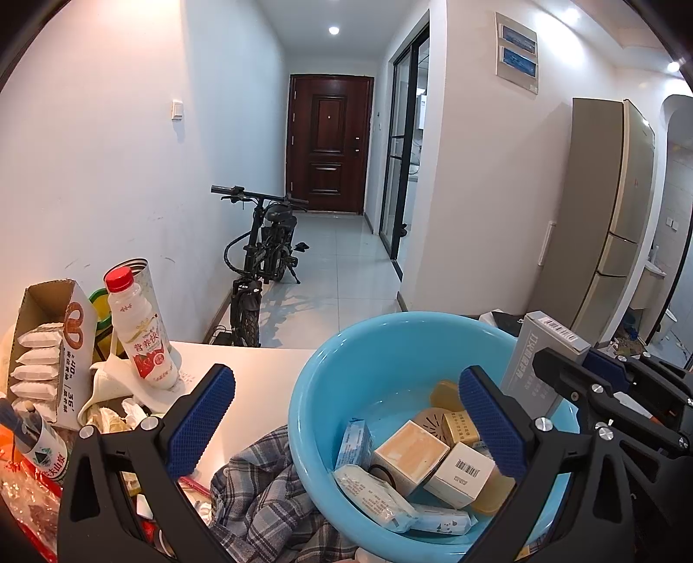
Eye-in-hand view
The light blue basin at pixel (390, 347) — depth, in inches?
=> 12.8 inches.
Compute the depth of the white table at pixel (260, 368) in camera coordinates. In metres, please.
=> 0.389 metres.
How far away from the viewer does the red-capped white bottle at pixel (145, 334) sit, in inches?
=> 10.6 inches.
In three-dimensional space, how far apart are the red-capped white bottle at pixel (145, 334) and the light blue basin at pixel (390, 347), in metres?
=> 0.320 metres.
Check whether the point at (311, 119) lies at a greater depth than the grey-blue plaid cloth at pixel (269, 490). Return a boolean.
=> True
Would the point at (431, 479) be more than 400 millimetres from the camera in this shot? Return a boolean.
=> False
